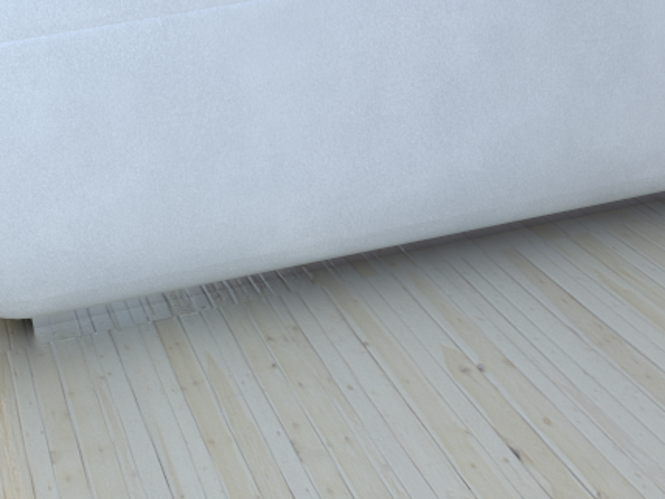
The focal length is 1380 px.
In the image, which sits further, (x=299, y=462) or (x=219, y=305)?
(x=219, y=305)

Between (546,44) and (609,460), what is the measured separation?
655 millimetres

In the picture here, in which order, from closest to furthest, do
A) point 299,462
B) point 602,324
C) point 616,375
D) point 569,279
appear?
1. point 299,462
2. point 616,375
3. point 602,324
4. point 569,279

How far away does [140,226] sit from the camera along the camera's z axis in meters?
1.89

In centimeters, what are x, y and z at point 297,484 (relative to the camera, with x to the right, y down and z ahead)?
(-4, 26, 159)

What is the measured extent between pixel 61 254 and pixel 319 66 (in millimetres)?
438

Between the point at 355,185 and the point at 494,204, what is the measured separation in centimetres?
23

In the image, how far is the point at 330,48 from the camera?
1881mm

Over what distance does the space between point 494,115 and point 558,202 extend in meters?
0.20

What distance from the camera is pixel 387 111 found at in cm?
194

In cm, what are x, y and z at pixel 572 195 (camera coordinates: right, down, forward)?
(36, -8, 210)

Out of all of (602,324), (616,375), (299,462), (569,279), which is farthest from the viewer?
(569,279)

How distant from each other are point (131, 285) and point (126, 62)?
33 cm

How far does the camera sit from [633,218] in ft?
7.23

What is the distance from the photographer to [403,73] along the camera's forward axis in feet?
6.32

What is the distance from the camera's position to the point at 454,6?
1914 mm

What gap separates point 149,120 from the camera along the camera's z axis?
6.04 feet

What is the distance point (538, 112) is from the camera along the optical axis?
201 centimetres

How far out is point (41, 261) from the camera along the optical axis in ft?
6.13

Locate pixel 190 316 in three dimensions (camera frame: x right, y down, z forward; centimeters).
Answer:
(-21, 10, 201)

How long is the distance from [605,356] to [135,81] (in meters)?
0.70

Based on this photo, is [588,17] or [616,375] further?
[588,17]

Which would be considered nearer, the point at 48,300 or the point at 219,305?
the point at 48,300
